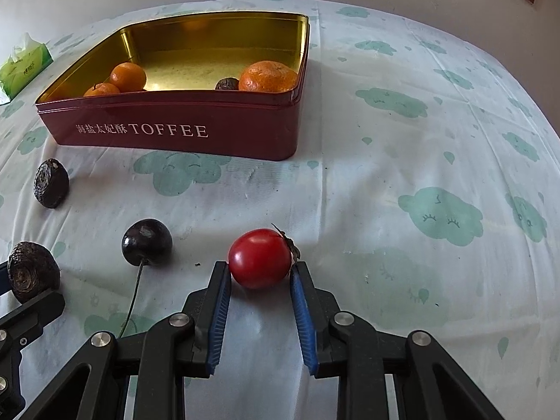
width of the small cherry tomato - 28 millimetres.
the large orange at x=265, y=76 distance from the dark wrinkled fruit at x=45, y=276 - 177 millimetres.
